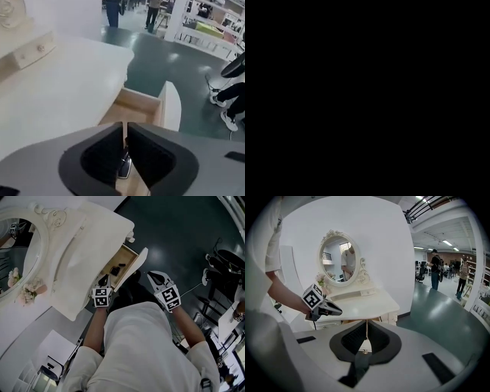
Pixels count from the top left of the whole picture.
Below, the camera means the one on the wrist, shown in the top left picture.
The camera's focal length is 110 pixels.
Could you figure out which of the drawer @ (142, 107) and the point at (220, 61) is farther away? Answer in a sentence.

That's the point at (220, 61).

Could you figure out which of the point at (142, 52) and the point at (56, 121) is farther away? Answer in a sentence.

That's the point at (142, 52).

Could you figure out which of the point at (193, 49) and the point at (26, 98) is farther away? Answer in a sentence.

That's the point at (193, 49).

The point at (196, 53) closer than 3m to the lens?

yes

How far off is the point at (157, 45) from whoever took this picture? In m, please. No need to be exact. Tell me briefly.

2.1m or so.

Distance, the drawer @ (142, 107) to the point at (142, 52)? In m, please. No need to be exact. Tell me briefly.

Best guess: 1.7m.

